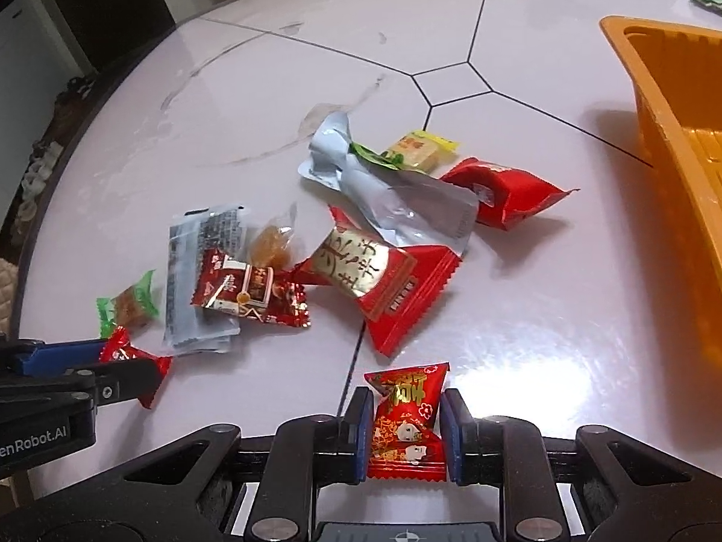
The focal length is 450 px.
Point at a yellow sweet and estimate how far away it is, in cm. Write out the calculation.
Pixel: (422, 148)
Edges: (390, 145), (457, 158)
Size in pixels = sqrt((457 - 390)**2 + (158 - 145)**2) = 68 px
True size ~ 4.0 cm
Distance = focal length * true size / size in pixels = 450 * 4.0 / 68 = 26.5 cm
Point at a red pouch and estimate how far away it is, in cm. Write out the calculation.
Pixel: (503, 190)
Edges: (496, 228), (512, 167)
Size in pixels = sqrt((512 - 496)**2 + (228 - 167)**2) = 63 px
True size ~ 2.9 cm
Distance = focal length * true size / size in pixels = 450 * 2.9 / 63 = 20.7 cm
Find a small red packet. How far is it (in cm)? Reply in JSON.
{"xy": [250, 289], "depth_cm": 19.8}
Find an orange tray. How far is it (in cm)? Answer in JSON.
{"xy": [703, 114], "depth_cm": 23.2}
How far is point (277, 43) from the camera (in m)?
0.374
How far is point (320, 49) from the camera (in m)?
0.350
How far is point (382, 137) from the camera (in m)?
0.272
